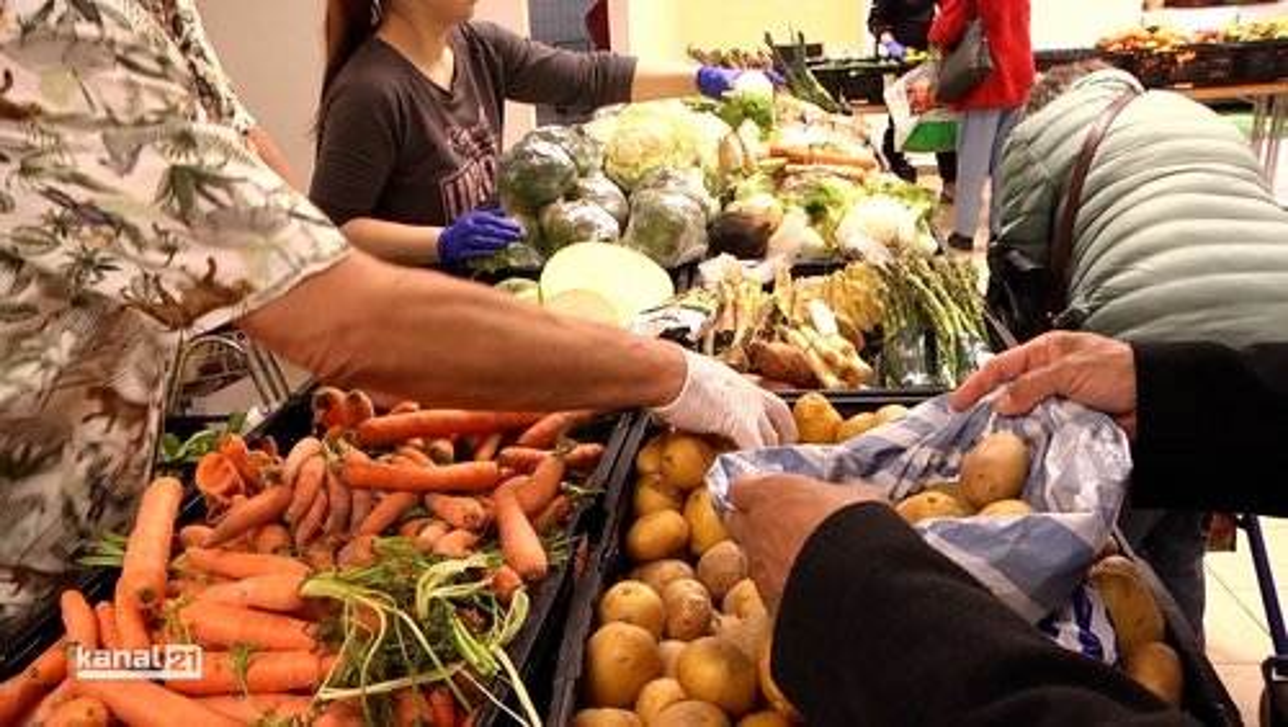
How far away does the brown potato near (719, 676) sit from the point where this was shot?
Options: 3.4 meters | 2.4 meters | 1.7 meters | 1.2 meters
Answer: 1.2 meters
How far away does the carrot near (439, 424) sit from the point where this was shot?
Options: 1.6 meters | 4.1 meters | 2.5 meters | 6.8 meters
Answer: 1.6 meters
How far away does the blue latex glove near (727, 78) sit from the point where this was shot?
Options: 1.8 meters | 3.1 meters | 1.1 meters | 5.3 meters
Answer: 3.1 meters
How far away does the potato near (619, 666) sit from the point where this was shot?
Options: 0.7 meters | 1.3 meters
Answer: 1.3 meters
How far away does point (1271, 403) sit from the point where this was shot?
Options: 1.3 meters | 1.9 meters
Answer: 1.3 meters
How far away does point (1060, 390) sit from the point where this was shot?
Options: 0.6 meters | 1.3 meters | 2.8 meters | 6.1 meters
Answer: 1.3 meters
Depth reading at point (42, 27)?
Options: 1.6 meters | 2.2 meters | 1.1 meters | 3.1 meters
Answer: 1.1 meters
